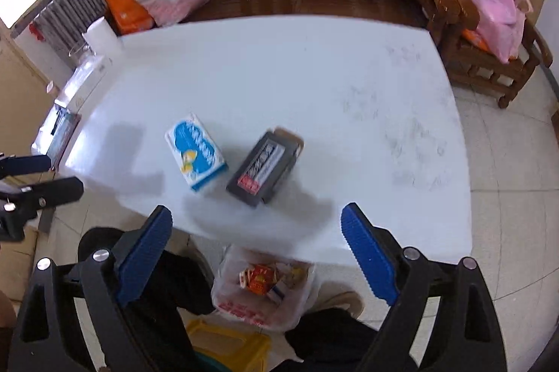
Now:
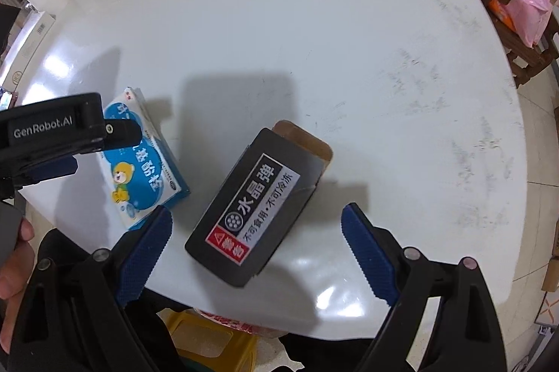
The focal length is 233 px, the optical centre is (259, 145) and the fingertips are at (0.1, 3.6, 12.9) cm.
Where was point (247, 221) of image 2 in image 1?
[259, 171]
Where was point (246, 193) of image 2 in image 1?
[259, 158]
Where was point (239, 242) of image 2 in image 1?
[254, 182]
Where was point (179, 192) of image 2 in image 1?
[223, 164]
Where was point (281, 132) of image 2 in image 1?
[277, 132]
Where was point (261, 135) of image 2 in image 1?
[267, 133]
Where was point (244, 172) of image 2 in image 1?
[258, 148]
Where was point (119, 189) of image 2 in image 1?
[186, 165]
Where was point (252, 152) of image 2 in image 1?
[262, 140]
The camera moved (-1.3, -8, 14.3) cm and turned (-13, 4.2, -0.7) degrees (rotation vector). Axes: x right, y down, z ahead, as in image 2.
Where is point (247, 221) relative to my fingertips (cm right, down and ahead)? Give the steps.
Match in image 1: (259, 171)
Lens distortion: small
Without the rotation = (259, 171) rotated by (13, -4.2, 0.7) degrees = (242, 118)
Parallax in y = 118 − 221 = -103 px
Pixels from centre = 118 − 145 = -27 px
Depth = (focal length × move down − pixels from centre × move ahead) ÷ parallax = (233 × (-8) − (-27) × 14.3) ÷ (-103) = (-1864 − (-386.1)) ÷ (-103) = -1477.9 ÷ (-103) = 14.3 cm
Right of the camera = (x − centre x) × depth ÷ focal length = (247 − 259) × 14.3 ÷ 233 = -0.7 cm
Down from the camera = (y − centre y) × depth ÷ focal length = (221 − 145) × 14.3 ÷ 233 = 4.7 cm
Offset = (right, down, depth) − fingertips = (-0.7, 4.7, 14.3) − (0.1, 3.6, 12.9) = (-0.8, 1.1, 1.4) cm
Between the fingers? maybe
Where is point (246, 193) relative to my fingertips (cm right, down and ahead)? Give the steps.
Match in image 1: (259, 158)
Lens distortion: small
Without the rotation = (259, 158) rotated by (13, -4.2, 0.7) degrees = (242, 105)
Parallax in y = 105 − 193 = -88 px
Pixels from centre = 105 − 145 = -40 px
Depth = (focal length × move down − pixels from centre × move ahead) ÷ parallax = (233 × (-8) − (-40) × 14.3) ÷ (-88) = (-1864 − (-572)) ÷ (-88) = -1292 ÷ (-88) = 14.7 cm
Right of the camera = (x − centre x) × depth ÷ focal length = (246 − 259) × 14.7 ÷ 233 = -0.8 cm
Down from the camera = (y − centre y) × depth ÷ focal length = (193 − 145) × 14.7 ÷ 233 = 3.0 cm
Offset = (right, down, depth) − fingertips = (-0.8, 3.0, 14.7) − (0.1, 3.6, 12.9) = (-0.9, -0.6, 1.8) cm
Between the fingers? no
